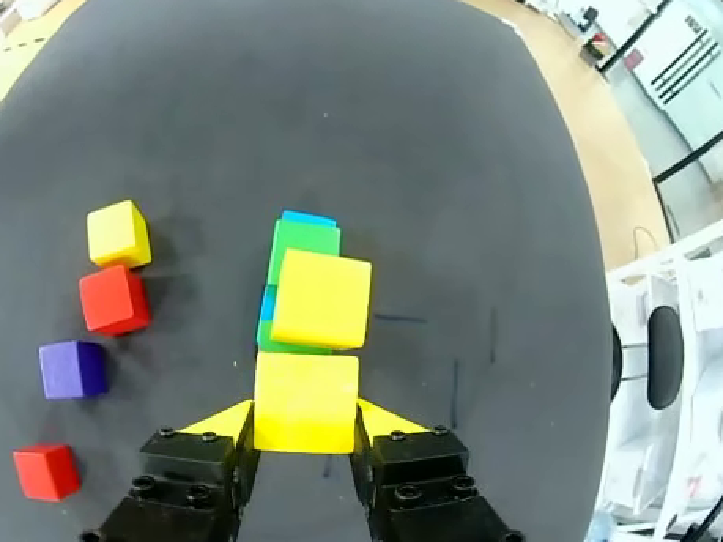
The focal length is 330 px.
(1) Does a 0.5 inches opening suffice to grasp the gripped yellow cube across its width? Reply YES or NO.
Solution: NO
(2) Need depth of the gripped yellow cube from the camera.
Solution: 3.8 inches
